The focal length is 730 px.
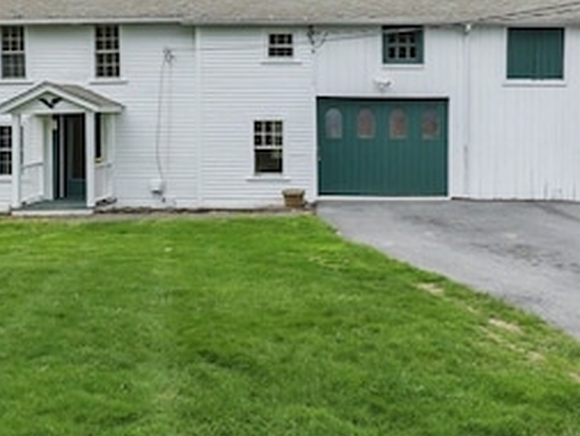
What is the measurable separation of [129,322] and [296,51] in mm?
11235

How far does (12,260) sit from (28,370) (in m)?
5.31

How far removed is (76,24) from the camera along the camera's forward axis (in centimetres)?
1711

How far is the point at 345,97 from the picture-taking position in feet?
55.4

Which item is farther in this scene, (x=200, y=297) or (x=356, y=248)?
(x=356, y=248)

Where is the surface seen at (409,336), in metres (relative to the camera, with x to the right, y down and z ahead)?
(1.01, 0.97, 6.22)

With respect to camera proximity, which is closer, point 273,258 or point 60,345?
point 60,345

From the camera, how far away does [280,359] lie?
5.66 m

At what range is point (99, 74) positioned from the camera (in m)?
17.4

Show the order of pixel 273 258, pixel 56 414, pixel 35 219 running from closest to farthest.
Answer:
pixel 56 414, pixel 273 258, pixel 35 219

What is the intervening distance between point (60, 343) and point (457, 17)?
513 inches

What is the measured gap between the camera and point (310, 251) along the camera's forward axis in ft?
35.1

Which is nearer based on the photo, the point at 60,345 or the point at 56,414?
the point at 56,414

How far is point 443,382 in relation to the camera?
5170mm

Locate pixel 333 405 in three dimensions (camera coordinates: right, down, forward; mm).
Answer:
(288, 1173, 4812)

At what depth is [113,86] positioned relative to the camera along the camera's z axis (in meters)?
17.3

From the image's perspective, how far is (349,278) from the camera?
8601 millimetres

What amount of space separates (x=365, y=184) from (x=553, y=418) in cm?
1279

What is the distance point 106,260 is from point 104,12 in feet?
29.2

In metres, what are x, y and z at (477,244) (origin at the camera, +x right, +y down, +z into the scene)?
(2.98, 0.39, 11.49)

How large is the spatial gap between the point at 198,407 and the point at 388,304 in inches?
120

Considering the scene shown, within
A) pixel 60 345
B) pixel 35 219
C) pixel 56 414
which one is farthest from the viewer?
pixel 35 219

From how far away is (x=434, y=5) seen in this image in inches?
668
